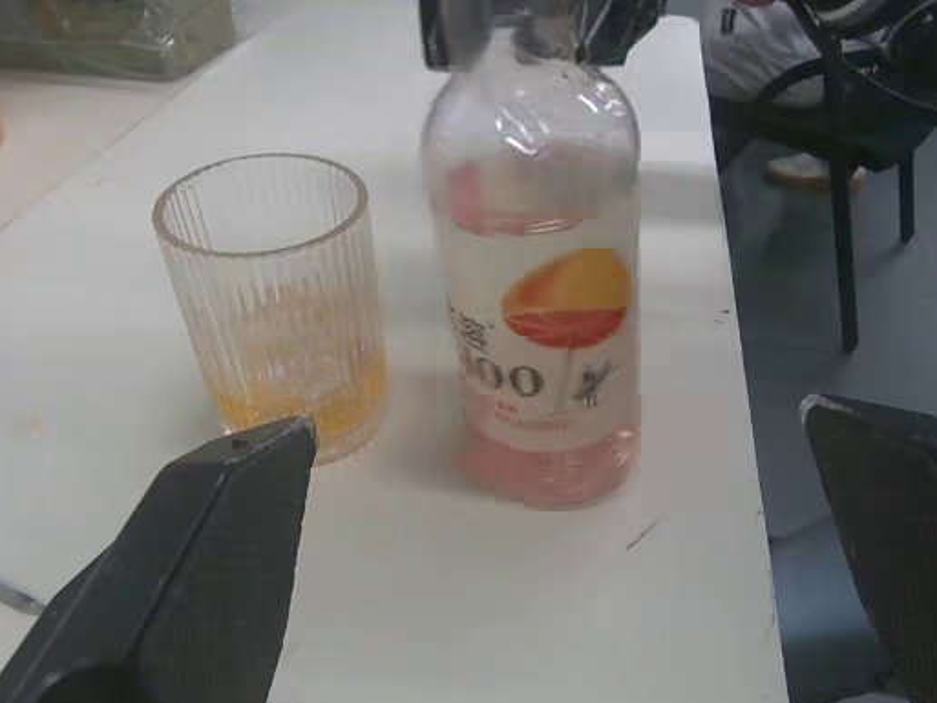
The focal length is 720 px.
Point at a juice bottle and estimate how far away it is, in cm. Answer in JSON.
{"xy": [528, 137], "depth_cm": 18.2}
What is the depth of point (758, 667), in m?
0.210
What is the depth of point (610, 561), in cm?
23.7
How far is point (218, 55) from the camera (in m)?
0.568
